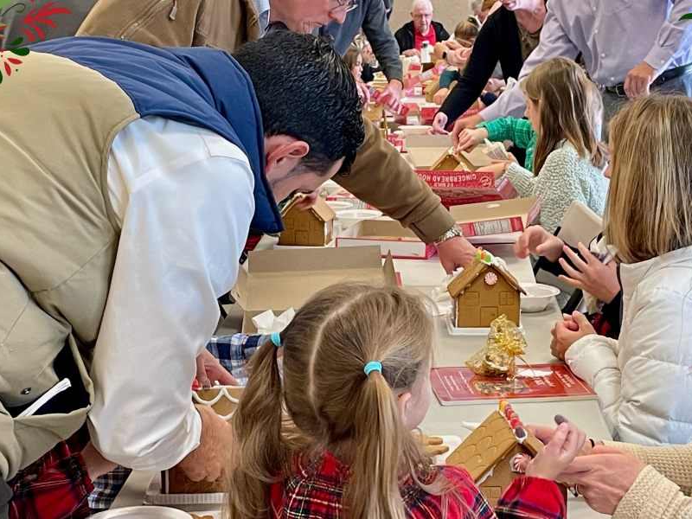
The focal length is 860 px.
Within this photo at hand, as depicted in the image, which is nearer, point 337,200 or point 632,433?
point 632,433

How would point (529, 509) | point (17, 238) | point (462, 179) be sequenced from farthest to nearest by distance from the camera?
1. point (462, 179)
2. point (529, 509)
3. point (17, 238)

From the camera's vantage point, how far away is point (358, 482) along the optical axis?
1.09m

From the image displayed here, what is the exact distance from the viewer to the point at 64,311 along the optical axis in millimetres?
1079

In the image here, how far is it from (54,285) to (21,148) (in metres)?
0.17

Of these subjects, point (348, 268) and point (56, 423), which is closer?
point (56, 423)

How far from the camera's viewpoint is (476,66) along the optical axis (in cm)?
487

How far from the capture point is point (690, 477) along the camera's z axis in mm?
1484

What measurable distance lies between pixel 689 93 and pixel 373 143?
6.36ft

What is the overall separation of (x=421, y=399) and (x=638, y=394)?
610 millimetres

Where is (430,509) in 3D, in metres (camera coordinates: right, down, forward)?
(0.11, 0.33, 1.13)

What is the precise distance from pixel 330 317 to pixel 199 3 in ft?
3.19

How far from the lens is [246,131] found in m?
1.21

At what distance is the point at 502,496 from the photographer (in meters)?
1.27

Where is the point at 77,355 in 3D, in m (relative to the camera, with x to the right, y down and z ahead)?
(-0.34, 0.12, 1.11)

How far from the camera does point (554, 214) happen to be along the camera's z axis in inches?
121

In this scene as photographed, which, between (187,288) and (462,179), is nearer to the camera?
(187,288)

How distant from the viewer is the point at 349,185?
7.89 feet

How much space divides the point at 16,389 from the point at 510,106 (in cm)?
367

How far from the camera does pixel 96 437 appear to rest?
3.80ft

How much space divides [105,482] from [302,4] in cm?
128

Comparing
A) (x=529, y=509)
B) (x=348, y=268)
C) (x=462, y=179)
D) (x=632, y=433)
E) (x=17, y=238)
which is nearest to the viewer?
(x=17, y=238)

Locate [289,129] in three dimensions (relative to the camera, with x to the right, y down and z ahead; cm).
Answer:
(-8, -19, 128)
